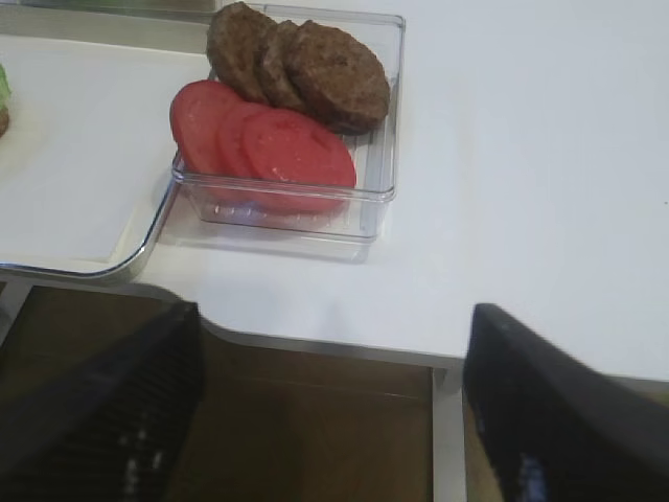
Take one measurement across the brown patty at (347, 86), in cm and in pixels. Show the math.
True size ≈ 8.8 cm
Opposite edges: (295, 34), (380, 120)
Size in pixels = √((380 − 295)² + (120 − 34)²) = 121 px
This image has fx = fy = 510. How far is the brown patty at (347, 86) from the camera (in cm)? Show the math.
Distance from the camera = focal length × true size / size in pixels = 510 × 8.8 / 121 = 37.1 cm
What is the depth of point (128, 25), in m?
0.44
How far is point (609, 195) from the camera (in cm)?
36.7
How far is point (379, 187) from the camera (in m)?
0.36
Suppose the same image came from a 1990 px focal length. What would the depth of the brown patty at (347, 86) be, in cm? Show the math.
Distance from the camera = focal length × true size / size in pixels = 1990 × 8.8 / 121 = 144.7 cm
